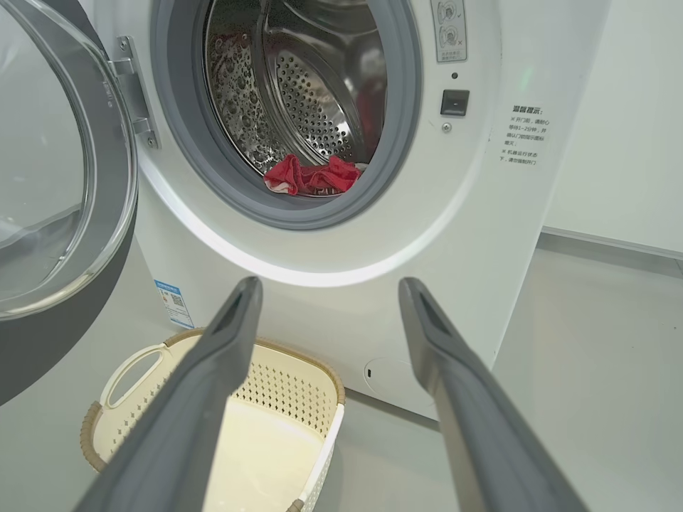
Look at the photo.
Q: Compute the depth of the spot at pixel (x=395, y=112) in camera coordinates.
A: 32 centimetres or so.
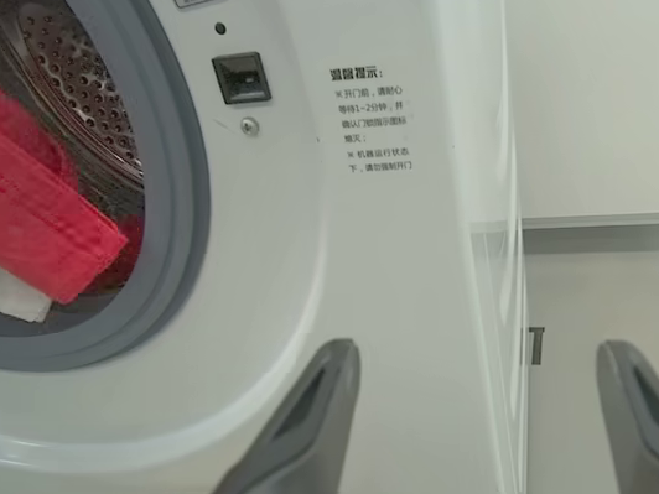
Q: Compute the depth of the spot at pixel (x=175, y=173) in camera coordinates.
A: 31 centimetres or so.
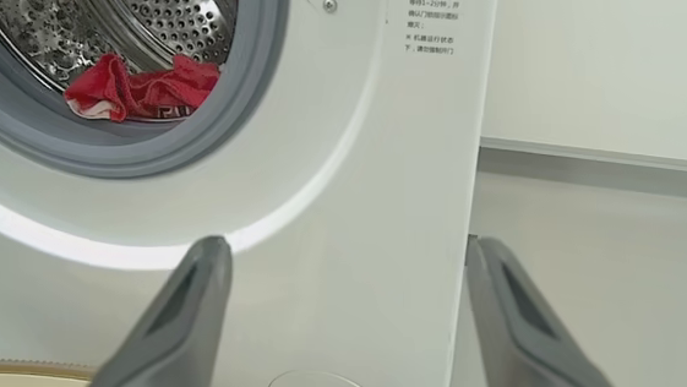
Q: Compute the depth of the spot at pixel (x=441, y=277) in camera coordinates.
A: 42 centimetres or so.
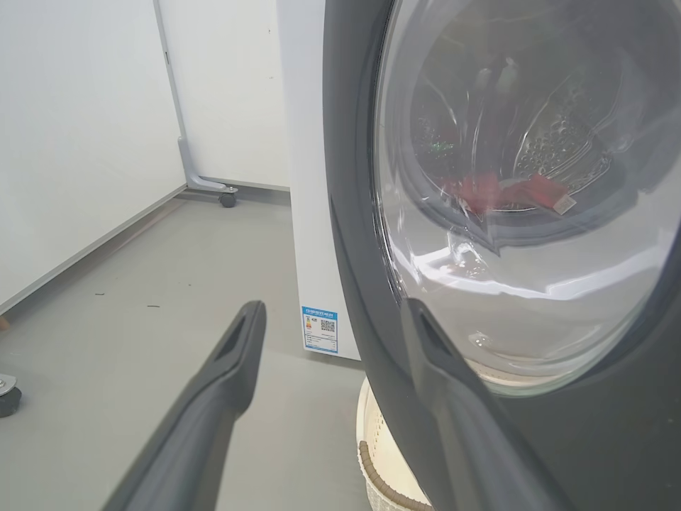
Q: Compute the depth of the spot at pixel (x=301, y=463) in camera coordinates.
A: 50 centimetres or so.
